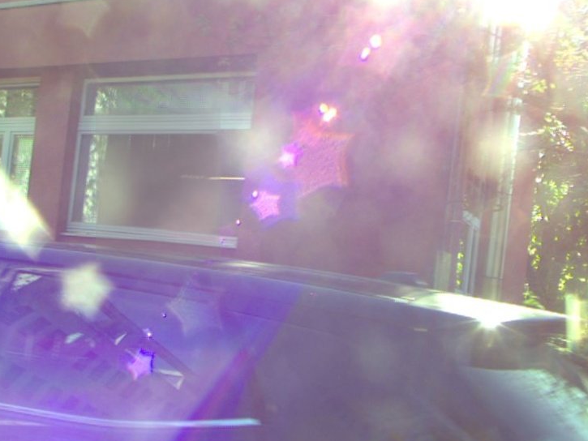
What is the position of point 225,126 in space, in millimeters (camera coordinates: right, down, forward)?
(-785, -991, 8918)

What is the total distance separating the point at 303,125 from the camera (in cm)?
816

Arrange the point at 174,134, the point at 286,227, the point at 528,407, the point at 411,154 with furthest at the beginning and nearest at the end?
the point at 411,154 → the point at 174,134 → the point at 286,227 → the point at 528,407

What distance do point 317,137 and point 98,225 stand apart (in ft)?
9.74

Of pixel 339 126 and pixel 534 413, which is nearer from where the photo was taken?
pixel 534 413

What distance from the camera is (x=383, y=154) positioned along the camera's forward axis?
9095 millimetres

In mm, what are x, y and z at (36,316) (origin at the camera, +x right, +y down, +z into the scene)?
(-833, 296, 2485)

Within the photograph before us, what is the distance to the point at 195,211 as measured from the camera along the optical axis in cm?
889

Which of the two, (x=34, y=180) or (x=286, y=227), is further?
(x=34, y=180)

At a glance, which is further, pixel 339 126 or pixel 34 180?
pixel 34 180

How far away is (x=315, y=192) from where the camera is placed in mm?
8072

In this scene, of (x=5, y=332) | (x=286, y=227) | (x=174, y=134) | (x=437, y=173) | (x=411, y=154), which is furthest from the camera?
(x=437, y=173)

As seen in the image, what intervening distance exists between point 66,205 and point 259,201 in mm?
2749

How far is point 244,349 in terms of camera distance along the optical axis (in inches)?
75.0

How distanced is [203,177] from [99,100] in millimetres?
1821

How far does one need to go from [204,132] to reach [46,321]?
6.60 metres

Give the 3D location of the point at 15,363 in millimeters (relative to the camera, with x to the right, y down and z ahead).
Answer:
(-875, 428, 2394)

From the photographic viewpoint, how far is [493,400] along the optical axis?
1.79m

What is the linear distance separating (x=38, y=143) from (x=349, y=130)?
3918 mm

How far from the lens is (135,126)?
936cm

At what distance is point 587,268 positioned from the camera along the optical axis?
12581 mm

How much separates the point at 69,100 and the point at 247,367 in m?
8.31

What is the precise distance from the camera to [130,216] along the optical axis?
30.5 feet
